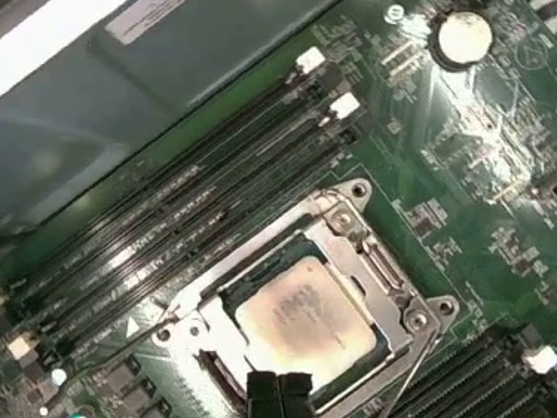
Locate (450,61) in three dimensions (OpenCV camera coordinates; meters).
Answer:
(0.065, -0.056, 0.225)

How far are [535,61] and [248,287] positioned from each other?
5.52 inches

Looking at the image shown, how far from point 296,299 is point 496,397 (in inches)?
3.31

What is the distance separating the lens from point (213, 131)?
22.5cm

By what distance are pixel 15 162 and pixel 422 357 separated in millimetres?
162

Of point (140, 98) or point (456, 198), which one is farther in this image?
point (456, 198)

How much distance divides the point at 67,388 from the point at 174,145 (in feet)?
0.342

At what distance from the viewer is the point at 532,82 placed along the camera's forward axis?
0.230 metres

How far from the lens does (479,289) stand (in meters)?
0.233

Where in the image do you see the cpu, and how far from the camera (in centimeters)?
(306, 320), 22.3 centimeters

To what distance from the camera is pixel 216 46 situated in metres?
0.177

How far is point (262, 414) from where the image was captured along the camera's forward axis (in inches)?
5.31

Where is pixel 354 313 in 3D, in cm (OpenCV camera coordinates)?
(2.8, 3.8, 22.3)

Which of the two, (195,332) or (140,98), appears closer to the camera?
(140,98)

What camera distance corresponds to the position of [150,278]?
22.8cm

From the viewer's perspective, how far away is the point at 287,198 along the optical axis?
0.228 m

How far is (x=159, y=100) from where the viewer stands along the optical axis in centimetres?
18.5
